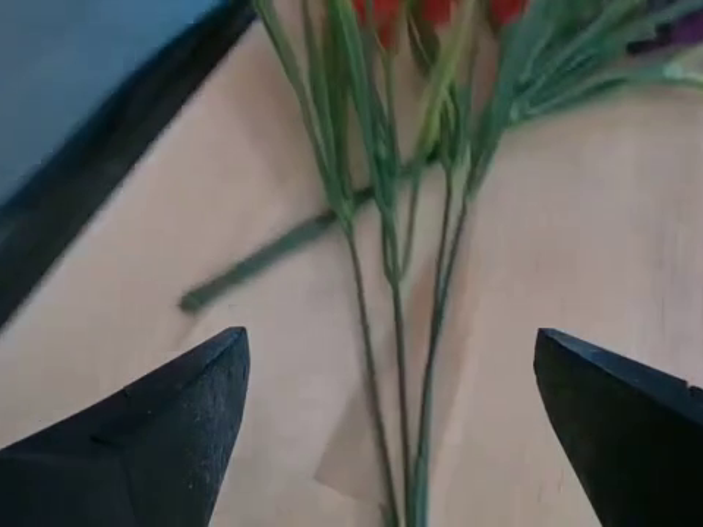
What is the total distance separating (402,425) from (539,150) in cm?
13.0

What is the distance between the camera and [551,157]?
198mm

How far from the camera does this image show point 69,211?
0.161 metres

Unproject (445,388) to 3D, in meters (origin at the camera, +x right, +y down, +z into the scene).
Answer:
(0.029, 0.038, 0.144)

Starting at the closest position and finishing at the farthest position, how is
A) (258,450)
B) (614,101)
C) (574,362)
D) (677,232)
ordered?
(574,362) → (258,450) → (677,232) → (614,101)

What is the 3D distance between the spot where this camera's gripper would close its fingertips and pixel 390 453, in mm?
42

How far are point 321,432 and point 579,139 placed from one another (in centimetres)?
16.3

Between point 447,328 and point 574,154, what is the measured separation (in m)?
0.103

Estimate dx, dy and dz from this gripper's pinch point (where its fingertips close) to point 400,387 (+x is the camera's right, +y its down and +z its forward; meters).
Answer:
(0.004, 0.018, 0.034)

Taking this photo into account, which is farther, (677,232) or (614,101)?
(614,101)

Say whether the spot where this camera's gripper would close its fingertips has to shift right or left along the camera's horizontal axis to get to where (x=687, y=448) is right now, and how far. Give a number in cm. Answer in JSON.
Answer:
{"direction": "right", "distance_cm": 3.6}

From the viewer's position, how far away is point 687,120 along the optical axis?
0.219 meters

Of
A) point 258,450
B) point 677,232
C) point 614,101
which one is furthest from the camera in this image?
point 614,101

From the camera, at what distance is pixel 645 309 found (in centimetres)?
16.4

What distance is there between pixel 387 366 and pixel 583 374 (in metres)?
0.067

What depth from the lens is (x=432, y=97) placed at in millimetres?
192

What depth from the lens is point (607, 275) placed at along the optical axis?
170 millimetres

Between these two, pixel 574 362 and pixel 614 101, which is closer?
pixel 574 362

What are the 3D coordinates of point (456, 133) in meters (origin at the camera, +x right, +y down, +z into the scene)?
(0.042, -0.052, 0.192)

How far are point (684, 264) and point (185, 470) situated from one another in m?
0.184

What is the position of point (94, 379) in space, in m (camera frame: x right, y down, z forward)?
(-0.074, 0.033, 0.136)

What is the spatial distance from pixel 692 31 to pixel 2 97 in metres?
0.310

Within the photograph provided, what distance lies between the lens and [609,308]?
163 mm

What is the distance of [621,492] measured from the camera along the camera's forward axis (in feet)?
0.256

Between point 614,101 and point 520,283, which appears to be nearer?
point 520,283

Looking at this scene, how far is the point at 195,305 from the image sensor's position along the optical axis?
0.150 m

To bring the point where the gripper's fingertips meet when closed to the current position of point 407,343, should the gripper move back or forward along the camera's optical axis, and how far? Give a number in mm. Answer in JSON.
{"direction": "forward", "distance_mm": 41}
